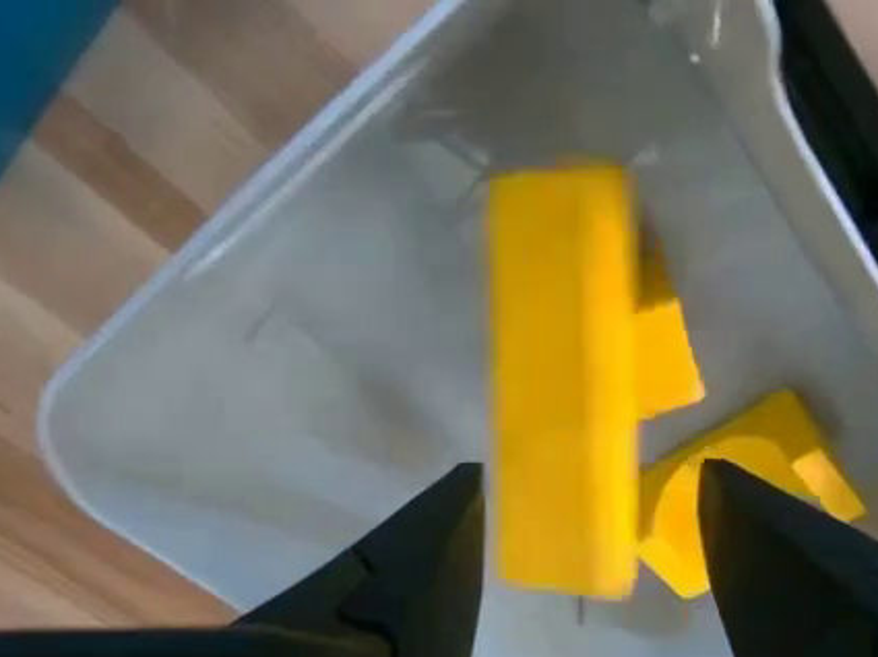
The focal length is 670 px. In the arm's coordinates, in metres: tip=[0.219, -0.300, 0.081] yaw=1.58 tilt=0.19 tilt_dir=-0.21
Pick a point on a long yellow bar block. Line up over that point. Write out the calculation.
Long yellow bar block: at (565, 372)
Spot straight below the gripper: (592, 383)
Error right in the image ≈ -0.006 m
Error up in the image ≈ 0.001 m
Image right, in the arm's axes = (cos(yaw), sin(yaw)) = (cos(1.58), sin(1.58)) = (-0.009, 1.000)
Image up, in the arm's axes = (-sin(yaw), cos(yaw)) = (-1.000, -0.009)
Move = error right · image right + error up · image up = -0.006 · (-0.009, 1.000) + 0.001 · (-1.000, -0.009) = (-0.001, -0.006) m
New position = tip + move = (0.219, -0.300) + (-0.001, -0.006) = (0.218, -0.306) m
Distance to move = √((-0.001)² + (-0.006)²) = 0.006 m
Lined up before the move (within 0.02 m)? 0.006 < 0.02, so yes
